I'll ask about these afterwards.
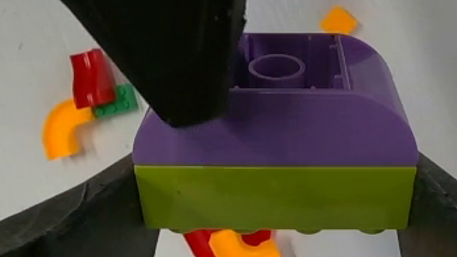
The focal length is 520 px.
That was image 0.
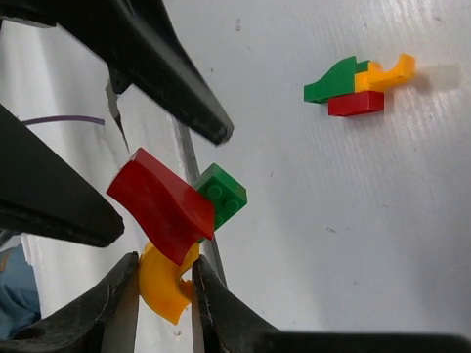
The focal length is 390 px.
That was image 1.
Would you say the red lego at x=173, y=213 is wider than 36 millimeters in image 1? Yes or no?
no

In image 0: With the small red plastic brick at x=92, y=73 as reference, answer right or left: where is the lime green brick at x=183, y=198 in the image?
right

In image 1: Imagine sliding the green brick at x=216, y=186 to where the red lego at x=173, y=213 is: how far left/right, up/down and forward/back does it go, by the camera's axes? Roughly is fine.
14 millimeters to the left, 9 millimeters down, 9 millimeters back

